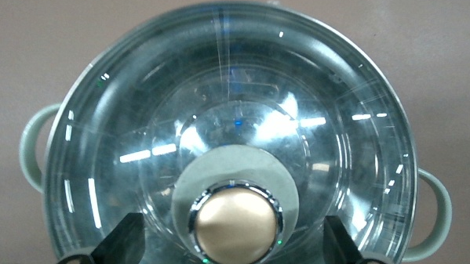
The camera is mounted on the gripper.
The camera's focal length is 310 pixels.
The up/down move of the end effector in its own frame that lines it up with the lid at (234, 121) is 5 centimeters up.
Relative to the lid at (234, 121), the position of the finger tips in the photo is lower.
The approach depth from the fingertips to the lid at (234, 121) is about 5 centimeters.
